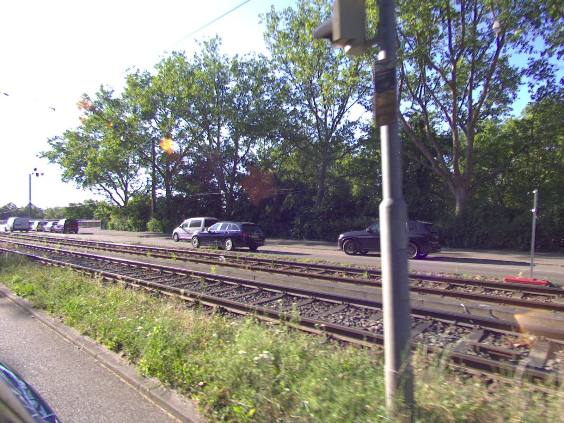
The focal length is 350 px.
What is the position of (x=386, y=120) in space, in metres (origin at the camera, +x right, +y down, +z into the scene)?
(0.63, -0.54, 2.09)

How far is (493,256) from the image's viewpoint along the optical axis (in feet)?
52.1

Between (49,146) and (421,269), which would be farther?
(49,146)

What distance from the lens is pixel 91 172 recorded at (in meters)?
36.9

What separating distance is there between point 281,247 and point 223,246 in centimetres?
304

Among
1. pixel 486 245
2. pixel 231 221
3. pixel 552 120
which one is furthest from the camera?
pixel 231 221

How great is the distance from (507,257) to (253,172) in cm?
2517

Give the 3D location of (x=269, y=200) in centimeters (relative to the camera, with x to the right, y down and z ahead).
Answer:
(-102, -91, 2930)

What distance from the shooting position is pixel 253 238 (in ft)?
53.1

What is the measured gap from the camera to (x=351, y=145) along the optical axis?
28992mm

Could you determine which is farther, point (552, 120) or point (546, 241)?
point (552, 120)

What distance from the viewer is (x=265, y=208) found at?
1195 inches

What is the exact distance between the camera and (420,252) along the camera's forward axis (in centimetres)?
1448

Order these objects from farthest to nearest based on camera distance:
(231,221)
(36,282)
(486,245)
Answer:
(231,221) > (486,245) > (36,282)

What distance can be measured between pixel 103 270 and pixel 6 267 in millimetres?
2384

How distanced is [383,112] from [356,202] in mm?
25631

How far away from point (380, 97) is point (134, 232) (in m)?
46.6

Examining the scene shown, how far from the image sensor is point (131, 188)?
154 ft

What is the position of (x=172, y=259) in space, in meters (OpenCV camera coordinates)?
(-3.82, 1.63, 12.52)

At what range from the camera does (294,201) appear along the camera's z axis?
26.5 meters

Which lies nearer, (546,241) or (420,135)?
(546,241)

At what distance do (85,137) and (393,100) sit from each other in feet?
179

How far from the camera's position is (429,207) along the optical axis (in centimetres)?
2129
